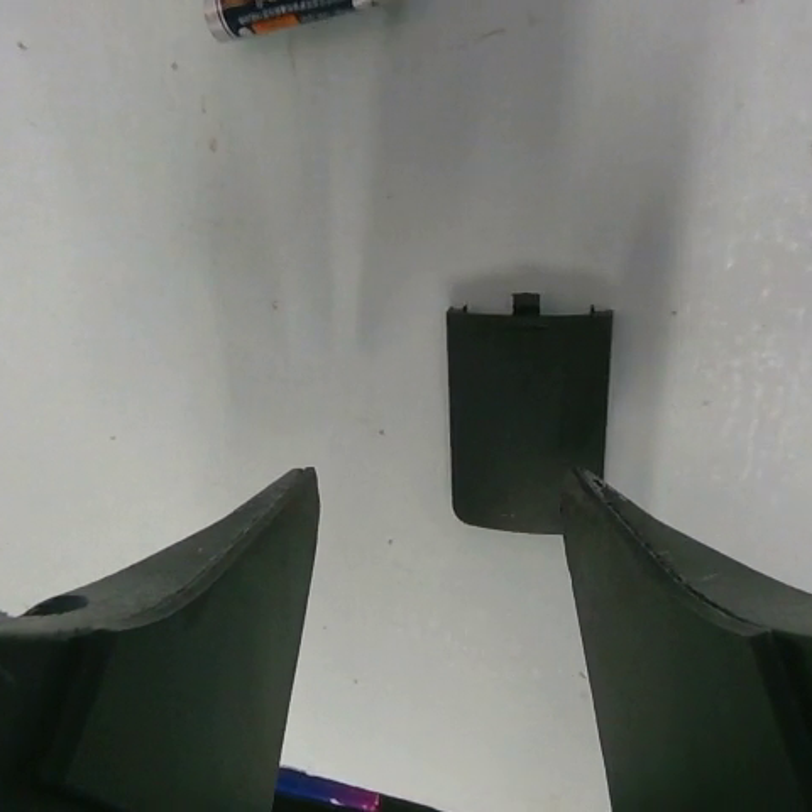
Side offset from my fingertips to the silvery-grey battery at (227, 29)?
left: 0.046 meters
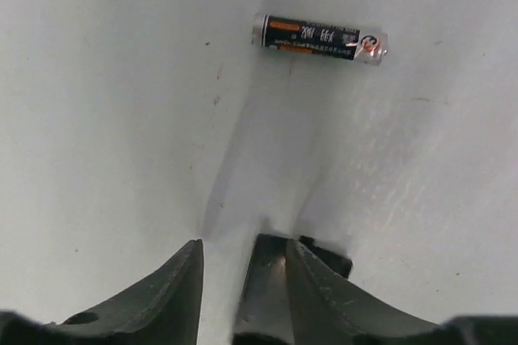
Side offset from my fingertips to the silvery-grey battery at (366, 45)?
right: 0.038 meters
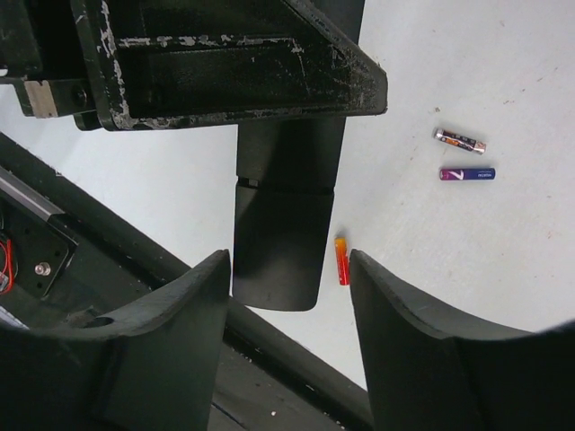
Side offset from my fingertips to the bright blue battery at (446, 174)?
right: 0.135 meters
